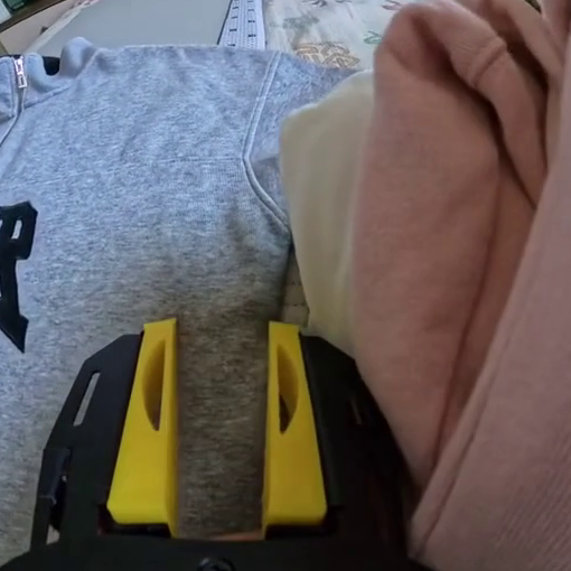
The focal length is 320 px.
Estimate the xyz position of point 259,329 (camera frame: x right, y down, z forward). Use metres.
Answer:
(-0.016, 0.027, 0.195)

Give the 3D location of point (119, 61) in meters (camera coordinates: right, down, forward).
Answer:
(-0.229, -0.352, 0.378)

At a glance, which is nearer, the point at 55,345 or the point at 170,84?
the point at 55,345

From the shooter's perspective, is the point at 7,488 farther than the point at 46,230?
No

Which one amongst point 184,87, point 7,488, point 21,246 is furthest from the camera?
point 184,87

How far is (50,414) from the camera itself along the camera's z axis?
15.9 centimetres

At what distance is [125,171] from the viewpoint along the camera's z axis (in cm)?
26.0

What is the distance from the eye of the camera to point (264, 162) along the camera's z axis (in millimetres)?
262

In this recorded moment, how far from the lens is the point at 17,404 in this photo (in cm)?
15.7

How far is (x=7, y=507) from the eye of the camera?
4.71 inches

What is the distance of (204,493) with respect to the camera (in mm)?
148

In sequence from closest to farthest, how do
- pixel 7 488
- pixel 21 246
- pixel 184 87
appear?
pixel 7 488 → pixel 21 246 → pixel 184 87

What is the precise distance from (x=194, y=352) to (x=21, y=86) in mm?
535

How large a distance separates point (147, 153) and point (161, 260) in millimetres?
128

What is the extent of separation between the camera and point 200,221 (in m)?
0.23

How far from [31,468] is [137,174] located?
0.25m

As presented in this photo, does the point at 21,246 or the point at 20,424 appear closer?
the point at 20,424

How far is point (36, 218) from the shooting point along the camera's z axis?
9.24 inches

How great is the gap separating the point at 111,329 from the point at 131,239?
0.07m

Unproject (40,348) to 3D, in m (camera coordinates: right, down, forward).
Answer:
(-0.174, 0.041, 0.179)

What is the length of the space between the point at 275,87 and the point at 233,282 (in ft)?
0.84

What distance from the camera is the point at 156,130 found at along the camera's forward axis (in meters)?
0.29

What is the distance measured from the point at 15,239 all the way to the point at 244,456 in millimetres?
275
